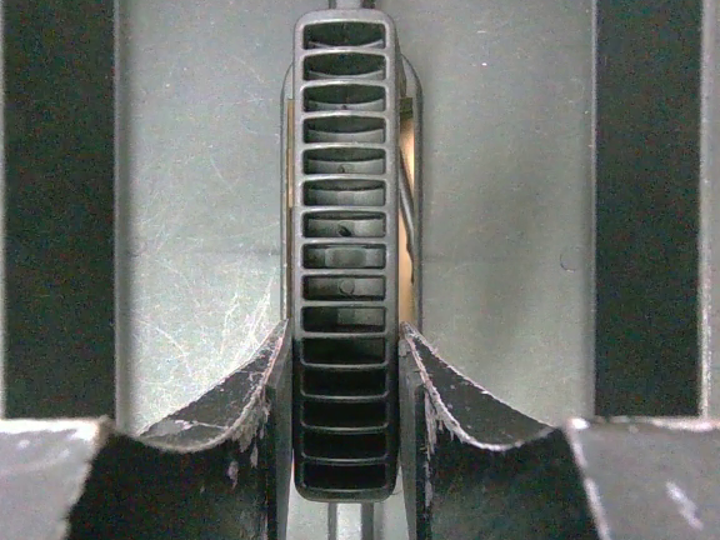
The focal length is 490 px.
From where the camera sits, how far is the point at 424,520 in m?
0.085

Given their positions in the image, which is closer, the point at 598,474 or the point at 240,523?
the point at 598,474

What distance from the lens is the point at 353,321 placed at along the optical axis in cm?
12.2

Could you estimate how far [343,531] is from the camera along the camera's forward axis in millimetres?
152

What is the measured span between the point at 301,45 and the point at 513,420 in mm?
97

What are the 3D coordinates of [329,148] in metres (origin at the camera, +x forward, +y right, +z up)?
(0.118, -0.007, 0.029)

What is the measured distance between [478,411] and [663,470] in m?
0.051

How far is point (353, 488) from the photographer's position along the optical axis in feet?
0.399

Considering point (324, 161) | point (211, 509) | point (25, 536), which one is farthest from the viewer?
point (324, 161)

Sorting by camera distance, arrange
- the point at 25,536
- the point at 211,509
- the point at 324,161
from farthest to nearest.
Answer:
the point at 324,161 → the point at 211,509 → the point at 25,536

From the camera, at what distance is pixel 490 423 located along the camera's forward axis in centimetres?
7.6

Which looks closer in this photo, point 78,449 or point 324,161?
point 78,449

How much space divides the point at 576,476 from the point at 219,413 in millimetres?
61

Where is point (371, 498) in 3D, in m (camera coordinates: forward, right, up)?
(0.122, 0.003, -0.057)

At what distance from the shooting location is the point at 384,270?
0.120m

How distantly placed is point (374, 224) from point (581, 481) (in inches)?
3.72

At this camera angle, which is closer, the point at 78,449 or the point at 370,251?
the point at 78,449

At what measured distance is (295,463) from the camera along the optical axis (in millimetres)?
122

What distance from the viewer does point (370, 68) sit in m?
0.123

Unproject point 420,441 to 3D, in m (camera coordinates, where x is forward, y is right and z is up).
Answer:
(0.089, 0.011, -0.031)

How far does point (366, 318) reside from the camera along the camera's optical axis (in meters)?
0.122

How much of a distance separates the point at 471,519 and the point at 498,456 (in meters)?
0.020
